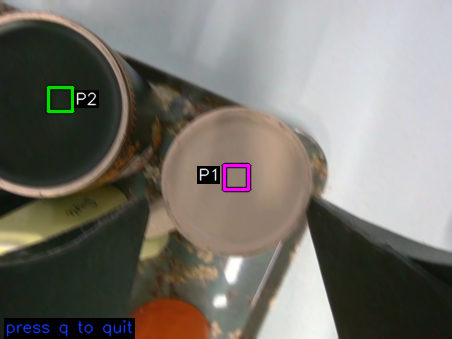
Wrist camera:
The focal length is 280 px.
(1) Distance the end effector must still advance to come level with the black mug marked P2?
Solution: around 1.8 inches
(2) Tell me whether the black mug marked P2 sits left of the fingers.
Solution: yes
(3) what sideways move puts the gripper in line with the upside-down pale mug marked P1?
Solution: 0.2 inches right
